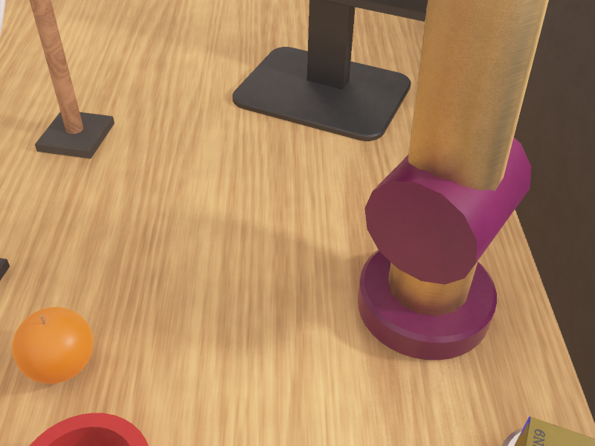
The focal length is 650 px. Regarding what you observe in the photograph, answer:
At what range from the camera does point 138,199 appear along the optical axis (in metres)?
0.760

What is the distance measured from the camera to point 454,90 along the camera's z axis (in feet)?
1.453

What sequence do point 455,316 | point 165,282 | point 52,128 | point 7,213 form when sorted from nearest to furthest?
1. point 455,316
2. point 165,282
3. point 7,213
4. point 52,128

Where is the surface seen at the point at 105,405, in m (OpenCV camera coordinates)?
(-0.167, 0.158, 0.568)

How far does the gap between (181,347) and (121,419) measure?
0.116m

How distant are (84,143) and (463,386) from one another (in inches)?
20.83

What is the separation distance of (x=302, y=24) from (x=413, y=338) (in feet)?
2.151

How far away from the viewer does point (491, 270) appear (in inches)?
27.15

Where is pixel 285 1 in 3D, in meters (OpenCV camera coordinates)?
(-0.020, -0.383, 1.132)

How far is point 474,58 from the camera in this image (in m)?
0.423

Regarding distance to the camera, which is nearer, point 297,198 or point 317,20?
point 297,198

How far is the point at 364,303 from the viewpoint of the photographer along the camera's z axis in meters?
0.619

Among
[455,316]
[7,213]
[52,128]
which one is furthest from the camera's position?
[52,128]

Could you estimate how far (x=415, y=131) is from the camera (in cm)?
49.6

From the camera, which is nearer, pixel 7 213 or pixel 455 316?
pixel 455 316

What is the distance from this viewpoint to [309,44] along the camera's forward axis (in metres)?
0.893

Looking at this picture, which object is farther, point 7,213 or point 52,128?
point 52,128

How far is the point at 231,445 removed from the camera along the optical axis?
1.782 ft

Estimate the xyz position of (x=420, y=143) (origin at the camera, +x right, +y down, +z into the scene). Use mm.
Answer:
(93, -60, 492)

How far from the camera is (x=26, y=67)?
964mm

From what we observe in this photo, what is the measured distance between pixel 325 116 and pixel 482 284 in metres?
0.343

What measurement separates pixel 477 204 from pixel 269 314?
245 millimetres

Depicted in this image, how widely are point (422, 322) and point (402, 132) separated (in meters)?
0.342
